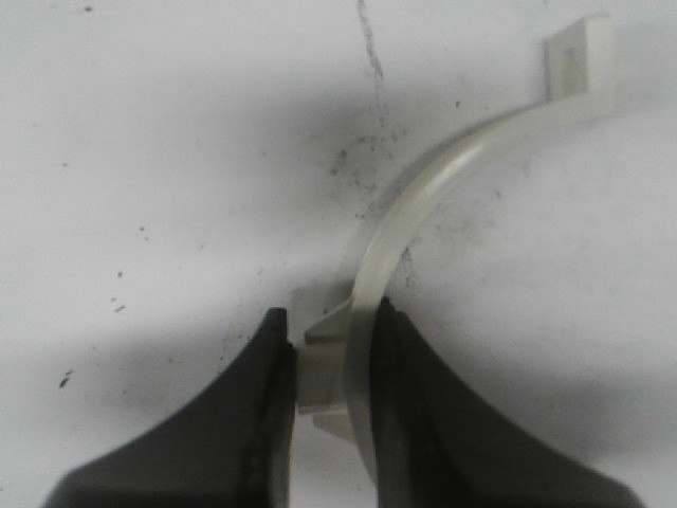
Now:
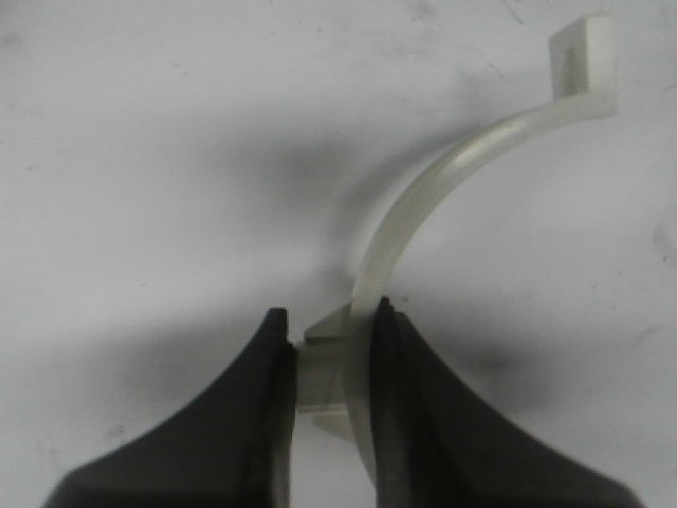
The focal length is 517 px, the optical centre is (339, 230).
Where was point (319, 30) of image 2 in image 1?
out of view
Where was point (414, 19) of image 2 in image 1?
out of view
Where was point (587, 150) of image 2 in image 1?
out of view
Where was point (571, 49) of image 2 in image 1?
moved
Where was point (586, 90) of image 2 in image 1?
moved
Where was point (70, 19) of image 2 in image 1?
out of view
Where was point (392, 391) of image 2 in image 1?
on the gripper
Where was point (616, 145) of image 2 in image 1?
out of view
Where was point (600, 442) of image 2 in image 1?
out of view
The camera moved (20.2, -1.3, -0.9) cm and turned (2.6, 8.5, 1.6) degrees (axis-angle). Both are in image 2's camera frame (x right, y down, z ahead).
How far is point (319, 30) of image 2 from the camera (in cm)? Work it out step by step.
Match in image 1: out of view, so can't triangulate
Depth by eye ≈ 16.9 cm
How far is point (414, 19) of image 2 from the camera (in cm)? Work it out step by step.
Match in image 1: out of view, so can't triangulate
Depth by eye ≈ 17.2 cm
